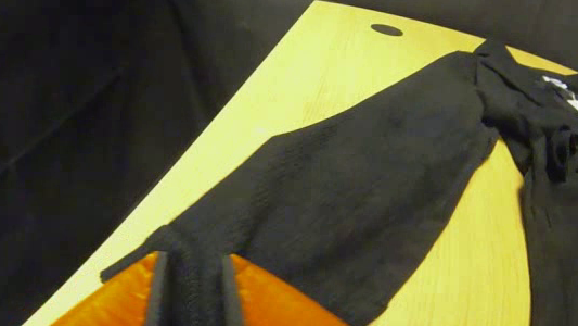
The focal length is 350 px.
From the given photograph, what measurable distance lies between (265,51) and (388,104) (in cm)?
60.2

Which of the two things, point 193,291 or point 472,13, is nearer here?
point 193,291

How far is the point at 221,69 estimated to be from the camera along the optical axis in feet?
2.842

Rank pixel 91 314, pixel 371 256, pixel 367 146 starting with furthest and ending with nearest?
pixel 367 146, pixel 371 256, pixel 91 314

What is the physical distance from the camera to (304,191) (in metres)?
0.194

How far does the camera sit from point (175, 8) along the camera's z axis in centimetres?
72.9

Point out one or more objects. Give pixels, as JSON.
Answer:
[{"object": "yellow wooden table", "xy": [329, 57]}]

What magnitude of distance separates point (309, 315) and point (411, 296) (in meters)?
0.096

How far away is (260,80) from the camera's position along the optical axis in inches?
12.28

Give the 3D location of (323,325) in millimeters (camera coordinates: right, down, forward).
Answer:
(13, 55, 93)

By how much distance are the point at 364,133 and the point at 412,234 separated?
0.296 feet

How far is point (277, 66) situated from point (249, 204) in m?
0.215

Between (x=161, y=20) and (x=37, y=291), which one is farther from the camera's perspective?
(x=161, y=20)

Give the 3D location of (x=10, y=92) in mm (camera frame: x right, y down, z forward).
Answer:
(-340, -89, 312)

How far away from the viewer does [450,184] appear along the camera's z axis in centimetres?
23.1

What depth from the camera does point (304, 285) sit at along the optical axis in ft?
0.501

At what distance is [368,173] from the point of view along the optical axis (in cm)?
21.5

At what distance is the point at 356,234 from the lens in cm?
18.0
